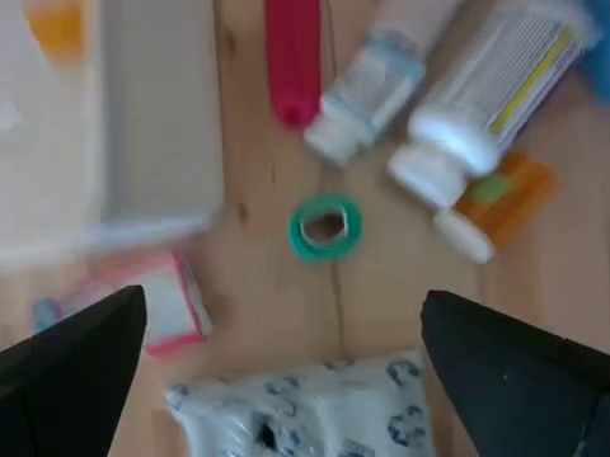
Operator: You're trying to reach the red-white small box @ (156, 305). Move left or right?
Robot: Left.
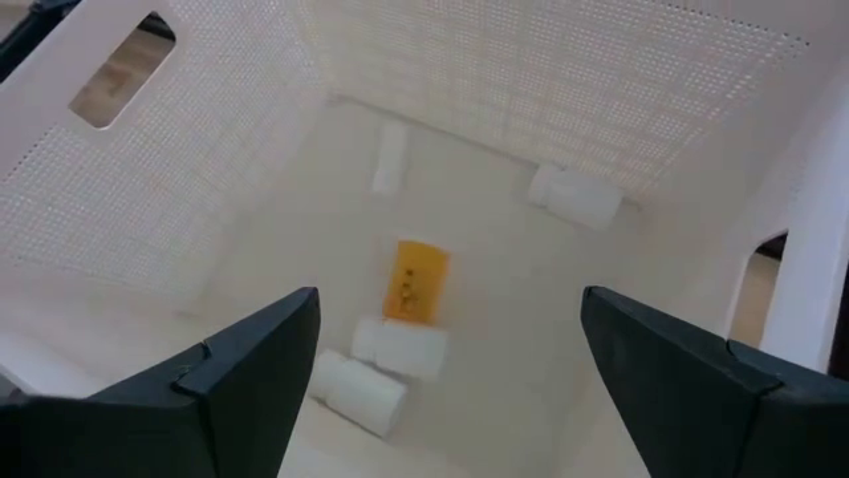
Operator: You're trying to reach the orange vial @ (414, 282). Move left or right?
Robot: Left.
